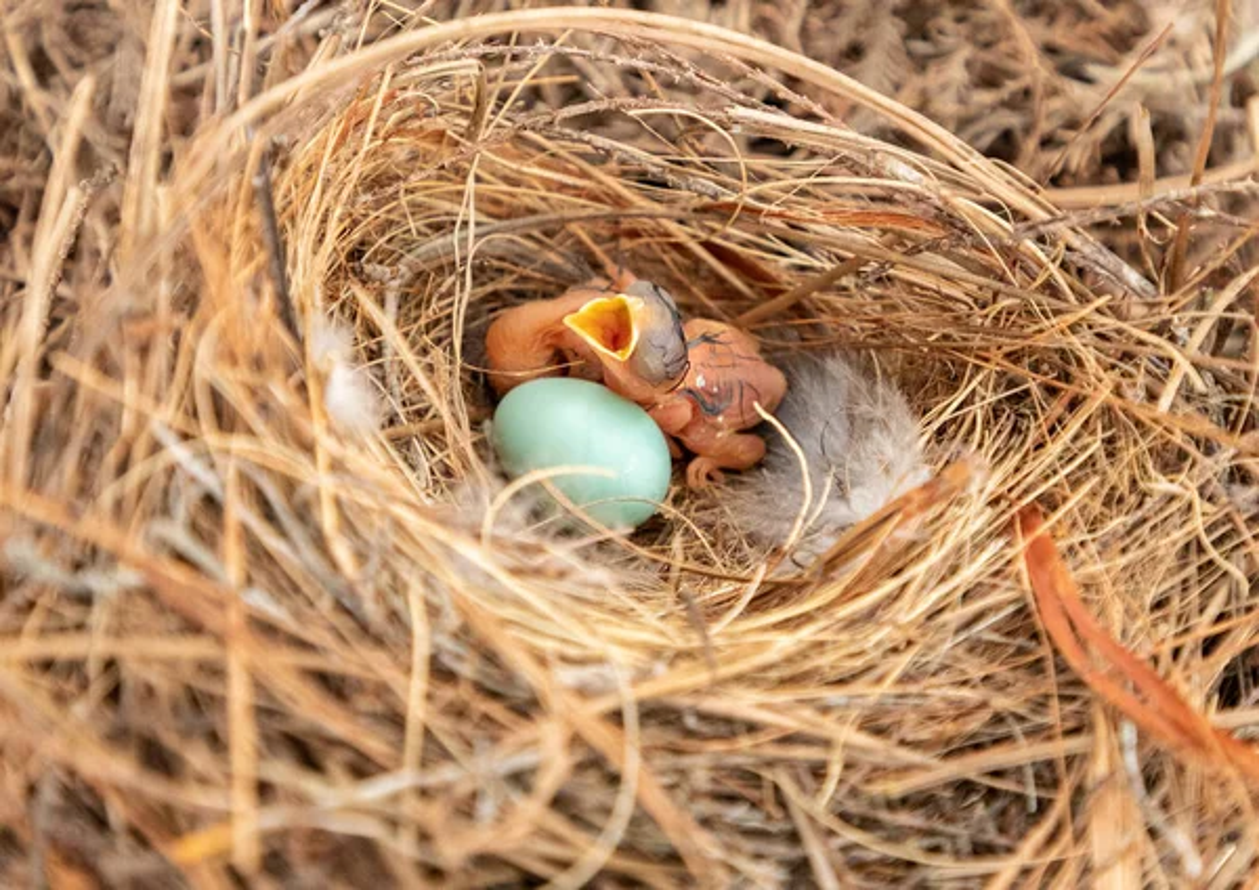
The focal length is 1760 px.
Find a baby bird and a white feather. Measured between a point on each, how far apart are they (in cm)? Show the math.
Baby bird: pixel (649, 366), depth ~ 19.1 cm
White feather: pixel (834, 454), depth ~ 20.3 cm
Gap in the image plane ~ 2.4 cm
Depth gap = 20.3 - 19.1 = 1.2 cm
Distance = sqrt(gap in the image plane**2 + depth gap**2) = sqrt(2.4**2 + 1.2**2) = 2.7 cm
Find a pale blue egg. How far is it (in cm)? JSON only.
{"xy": [586, 446], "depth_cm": 19.2}
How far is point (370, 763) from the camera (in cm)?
15.1
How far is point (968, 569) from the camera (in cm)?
17.8
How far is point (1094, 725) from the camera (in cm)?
16.8
